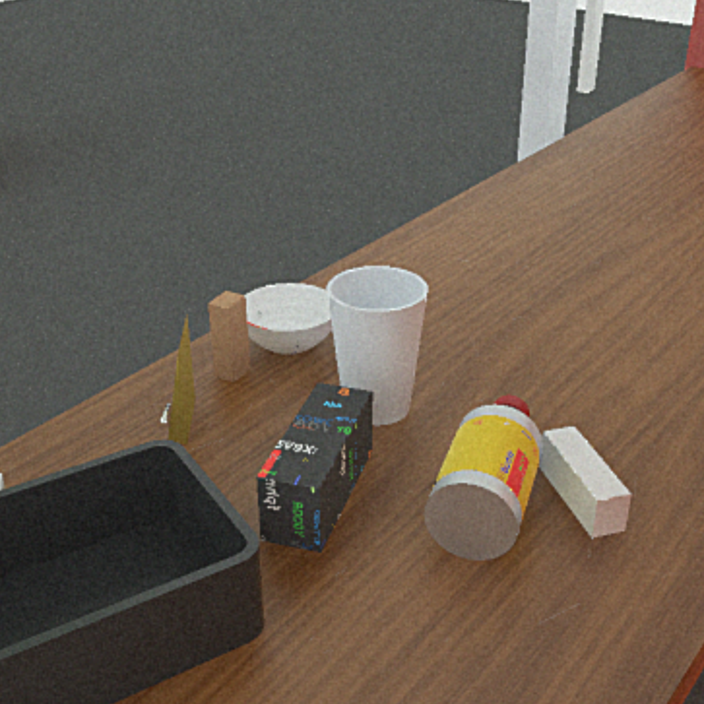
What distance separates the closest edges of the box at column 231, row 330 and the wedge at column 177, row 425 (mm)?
36 mm

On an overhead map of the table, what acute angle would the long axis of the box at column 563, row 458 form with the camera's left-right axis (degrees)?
74°

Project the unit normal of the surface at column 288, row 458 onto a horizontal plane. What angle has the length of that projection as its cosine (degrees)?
90°

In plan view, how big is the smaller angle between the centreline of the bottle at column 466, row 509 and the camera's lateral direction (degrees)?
71°

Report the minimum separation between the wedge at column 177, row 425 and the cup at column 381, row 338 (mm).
119 mm

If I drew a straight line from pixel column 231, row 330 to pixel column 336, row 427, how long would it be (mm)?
184 mm

